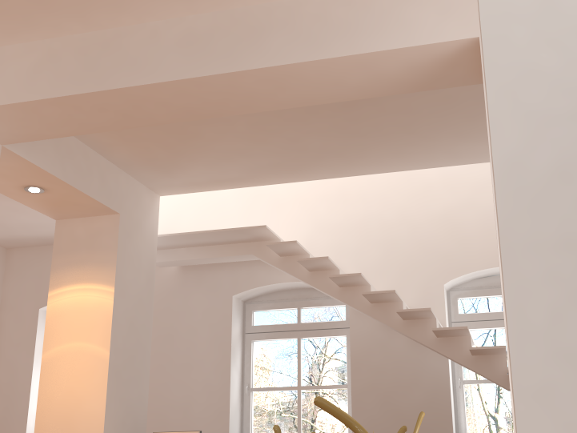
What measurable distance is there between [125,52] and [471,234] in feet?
14.2

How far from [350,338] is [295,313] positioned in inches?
99.1

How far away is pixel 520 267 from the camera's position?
745 millimetres

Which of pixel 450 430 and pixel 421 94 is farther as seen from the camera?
pixel 450 430

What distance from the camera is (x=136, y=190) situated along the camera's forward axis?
21.6ft

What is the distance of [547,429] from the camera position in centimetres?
69

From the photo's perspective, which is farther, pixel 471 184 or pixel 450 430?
pixel 471 184

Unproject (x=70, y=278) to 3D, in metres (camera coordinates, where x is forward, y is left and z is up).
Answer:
(6.21, 1.87, -0.53)

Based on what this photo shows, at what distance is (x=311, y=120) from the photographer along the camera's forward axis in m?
5.37

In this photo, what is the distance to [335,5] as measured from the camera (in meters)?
3.82

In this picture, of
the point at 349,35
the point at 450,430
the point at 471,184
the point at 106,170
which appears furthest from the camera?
the point at 471,184

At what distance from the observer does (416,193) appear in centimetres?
752

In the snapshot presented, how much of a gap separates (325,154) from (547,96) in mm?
5219

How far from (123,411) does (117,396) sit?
168 mm

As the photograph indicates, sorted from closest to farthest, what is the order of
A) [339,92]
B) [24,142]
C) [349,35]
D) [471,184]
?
[349,35]
[339,92]
[24,142]
[471,184]

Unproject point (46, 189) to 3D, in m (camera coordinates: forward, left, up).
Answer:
(5.67, 1.88, 0.21)

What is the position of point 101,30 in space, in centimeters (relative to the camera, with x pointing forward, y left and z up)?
(425, 109, 109)

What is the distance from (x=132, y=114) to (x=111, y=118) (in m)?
0.15

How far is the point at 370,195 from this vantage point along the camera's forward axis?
7673 mm

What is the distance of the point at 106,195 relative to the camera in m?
6.06

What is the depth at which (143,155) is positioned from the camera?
604cm

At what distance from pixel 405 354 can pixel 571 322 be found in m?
6.53

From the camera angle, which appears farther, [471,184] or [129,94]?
[471,184]
